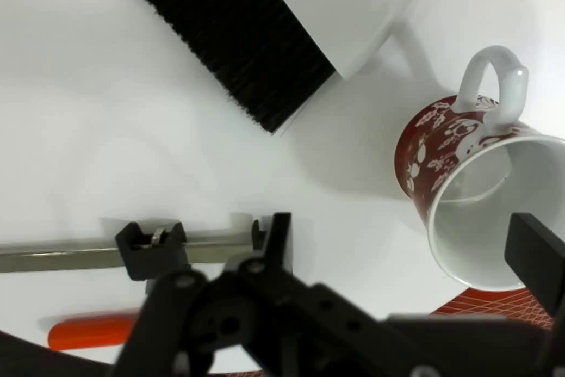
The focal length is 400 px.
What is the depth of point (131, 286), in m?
0.332
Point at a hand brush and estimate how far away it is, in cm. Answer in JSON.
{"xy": [236, 25], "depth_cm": 22.9}
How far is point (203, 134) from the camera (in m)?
0.278
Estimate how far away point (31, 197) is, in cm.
29.1
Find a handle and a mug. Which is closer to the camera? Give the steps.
Handle: pixel (495, 55), depth ≈ 19.8 cm
Mug: pixel (483, 169), depth ≈ 30.0 cm
Depths: 19.8 < 30.0
Closer: handle
